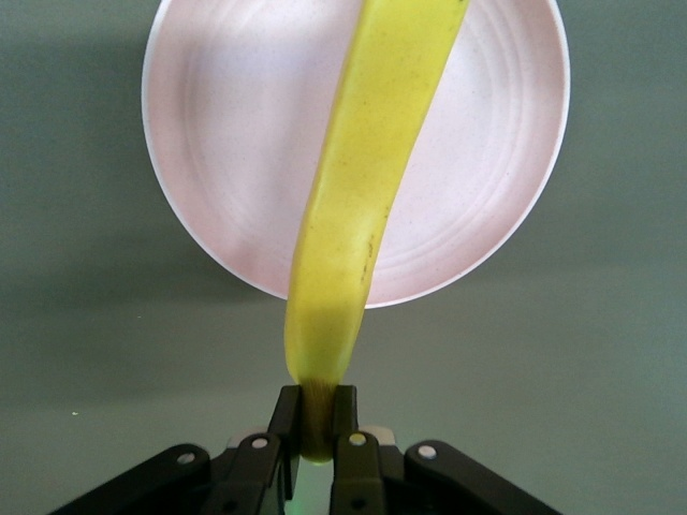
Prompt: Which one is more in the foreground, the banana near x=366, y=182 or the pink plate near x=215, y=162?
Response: The banana, it seems.

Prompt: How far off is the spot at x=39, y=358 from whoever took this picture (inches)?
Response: Maybe 11.4 inches.

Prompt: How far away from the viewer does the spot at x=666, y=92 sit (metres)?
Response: That's 0.215 metres.

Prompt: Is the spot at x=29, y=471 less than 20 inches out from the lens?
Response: Yes

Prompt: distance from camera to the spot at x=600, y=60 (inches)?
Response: Depth: 8.1 inches.

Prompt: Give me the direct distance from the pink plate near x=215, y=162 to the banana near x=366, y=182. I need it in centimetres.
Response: The distance is about 10.5 centimetres.

